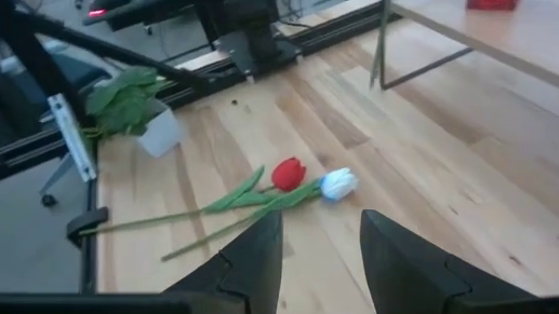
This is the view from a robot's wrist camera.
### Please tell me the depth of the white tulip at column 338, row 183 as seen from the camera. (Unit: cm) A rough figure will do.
Somewhere near 42 cm.

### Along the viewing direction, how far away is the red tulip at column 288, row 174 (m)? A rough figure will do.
0.45 m from the camera.

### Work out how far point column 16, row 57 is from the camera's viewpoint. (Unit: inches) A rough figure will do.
It's about 21 in away.

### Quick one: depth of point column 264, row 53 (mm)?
Roughly 688 mm.

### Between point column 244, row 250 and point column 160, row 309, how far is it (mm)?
Best guess: 41 mm.

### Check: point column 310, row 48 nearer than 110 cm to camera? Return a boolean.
True

